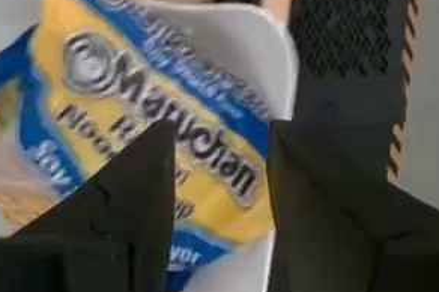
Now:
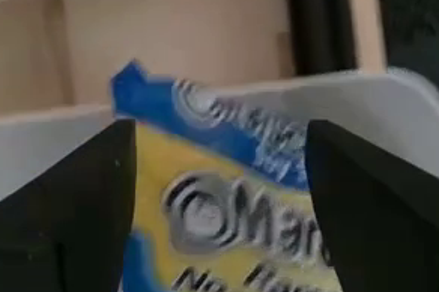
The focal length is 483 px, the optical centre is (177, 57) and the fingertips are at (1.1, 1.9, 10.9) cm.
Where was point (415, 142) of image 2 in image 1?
[268, 75]
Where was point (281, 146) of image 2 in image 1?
[167, 48]
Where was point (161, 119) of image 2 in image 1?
out of view
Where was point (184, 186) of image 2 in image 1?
[81, 37]
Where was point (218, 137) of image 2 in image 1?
[118, 19]
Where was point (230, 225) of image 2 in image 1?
[108, 76]
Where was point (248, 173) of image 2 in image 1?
[134, 50]
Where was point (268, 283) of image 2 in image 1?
[127, 134]
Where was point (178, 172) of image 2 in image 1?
[79, 26]
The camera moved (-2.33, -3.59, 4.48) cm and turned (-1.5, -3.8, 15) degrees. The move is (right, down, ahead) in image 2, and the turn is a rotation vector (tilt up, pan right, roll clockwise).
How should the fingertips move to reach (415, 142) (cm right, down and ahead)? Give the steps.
Match in image 1: (268, 75)
Lens distortion: small
With the camera's turn undone = (268, 75) rotated by (1.5, 3.8, -15) degrees = (301, 34)
Disparity in x = 301 - 415 = -114 px
Pixels from centre = 301 - 177 = 124 px
Depth = (focal length * move right - pixels from centre * move ahead) / disparity = (483 * (-2.33) - 124 * 4.48) / (-114) = (-1125.39 - 555.52) / (-114) = -1680.91 / (-114) = 14.7 cm
Right of the camera = (x - centre x) * depth / focal length = (415 - 177) * 14.7 / 483 = 7.2 cm
Down from the camera = (y - centre y) * depth / focal length = (142 - 57) * 14.7 / 483 = 2.6 cm
Offset = (right, down, depth) - fingertips = (7.2, 2.6, 14.7) - (1.1, 1.9, 10.9) = (6.1, 0.7, 3.8) cm
Is that point where the fingertips would close? no
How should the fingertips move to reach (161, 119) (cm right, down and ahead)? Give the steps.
Match in image 1: out of view, so can't triangulate
Depth ~ 12.3 cm
Right of the camera = (x - centre x) * depth / focal length = (161 - 177) * 12.3 / 483 = -0.4 cm
Down from the camera = (y - centre y) * depth / focal length = (119 - 57) * 12.3 / 483 = 1.6 cm
Offset = (right, down, depth) - fingertips = (-0.4, 1.6, 12.3) - (1.1, 1.9, 10.9) = (-1.5, -0.3, 1.4) cm
Is that point where the fingertips would close? maybe
